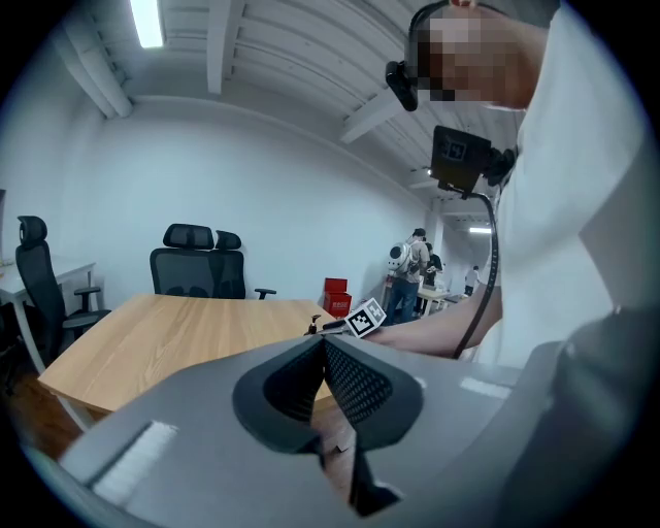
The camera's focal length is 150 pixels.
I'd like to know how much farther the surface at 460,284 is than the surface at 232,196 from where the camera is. 2.53 meters.
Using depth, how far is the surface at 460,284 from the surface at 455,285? 0.34 meters.
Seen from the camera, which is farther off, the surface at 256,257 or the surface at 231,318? The surface at 256,257.
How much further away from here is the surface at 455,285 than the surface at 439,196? 1.14 meters.
